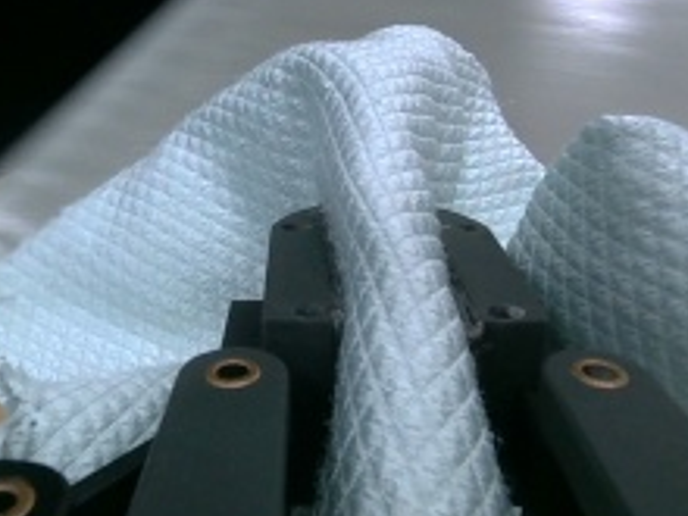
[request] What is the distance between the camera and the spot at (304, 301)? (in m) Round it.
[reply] 0.08 m
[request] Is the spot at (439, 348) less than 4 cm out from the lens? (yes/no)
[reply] no
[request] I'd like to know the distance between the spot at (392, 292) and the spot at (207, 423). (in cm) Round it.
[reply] 3 cm
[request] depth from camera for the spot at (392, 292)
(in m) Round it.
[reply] 0.08 m
